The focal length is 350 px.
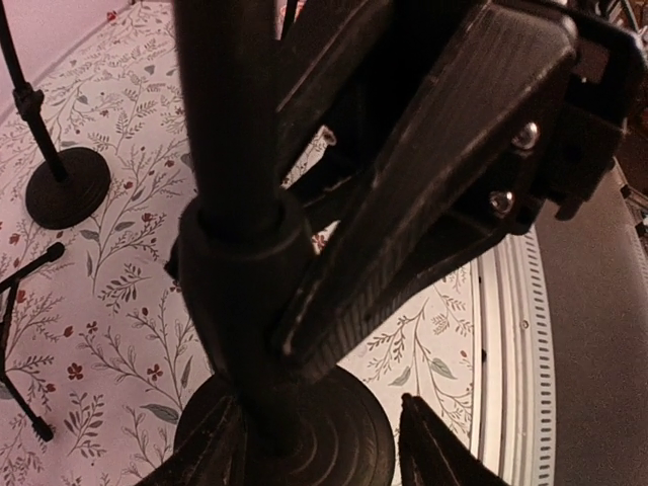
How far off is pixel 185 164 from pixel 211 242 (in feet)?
1.22

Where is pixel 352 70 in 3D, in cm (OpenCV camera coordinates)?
(0.7, -3.5, 6.7)

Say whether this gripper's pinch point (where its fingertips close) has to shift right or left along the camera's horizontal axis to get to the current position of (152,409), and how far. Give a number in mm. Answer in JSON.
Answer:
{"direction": "left", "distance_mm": 143}

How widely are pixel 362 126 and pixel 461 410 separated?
316 millimetres

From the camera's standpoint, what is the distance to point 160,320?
285mm

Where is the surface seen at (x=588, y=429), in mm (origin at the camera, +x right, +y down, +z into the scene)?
(341, 243, 300)

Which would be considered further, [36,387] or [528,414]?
[528,414]

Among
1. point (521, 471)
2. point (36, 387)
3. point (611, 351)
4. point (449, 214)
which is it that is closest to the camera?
point (449, 214)

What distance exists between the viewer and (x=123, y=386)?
0.25 meters

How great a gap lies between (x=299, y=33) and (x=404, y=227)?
50 millimetres

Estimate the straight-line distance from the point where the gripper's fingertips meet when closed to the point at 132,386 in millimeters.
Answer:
238

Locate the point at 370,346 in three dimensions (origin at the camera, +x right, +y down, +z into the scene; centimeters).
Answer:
(4.7, 10.2, 31.5)

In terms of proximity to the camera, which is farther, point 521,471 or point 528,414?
point 528,414

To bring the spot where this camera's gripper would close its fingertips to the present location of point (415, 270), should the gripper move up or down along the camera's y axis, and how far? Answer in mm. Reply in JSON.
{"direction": "up", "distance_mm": 45}

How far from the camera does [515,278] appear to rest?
39.3 cm

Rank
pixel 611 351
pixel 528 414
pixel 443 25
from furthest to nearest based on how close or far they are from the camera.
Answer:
pixel 611 351, pixel 528 414, pixel 443 25

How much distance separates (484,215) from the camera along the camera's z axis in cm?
8.3

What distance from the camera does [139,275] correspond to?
0.30m

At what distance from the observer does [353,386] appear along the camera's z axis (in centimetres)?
17.2

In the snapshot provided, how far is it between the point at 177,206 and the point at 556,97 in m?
0.36

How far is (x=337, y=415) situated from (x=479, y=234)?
0.396 ft

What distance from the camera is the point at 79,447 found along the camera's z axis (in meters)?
0.21

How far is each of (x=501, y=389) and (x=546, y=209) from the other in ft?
1.05

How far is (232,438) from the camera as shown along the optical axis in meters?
0.07

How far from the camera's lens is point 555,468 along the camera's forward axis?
27.2 centimetres

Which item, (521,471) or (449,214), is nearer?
(449,214)

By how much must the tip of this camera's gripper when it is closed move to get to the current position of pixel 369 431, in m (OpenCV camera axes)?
(0.024, 0.046, 0.062)
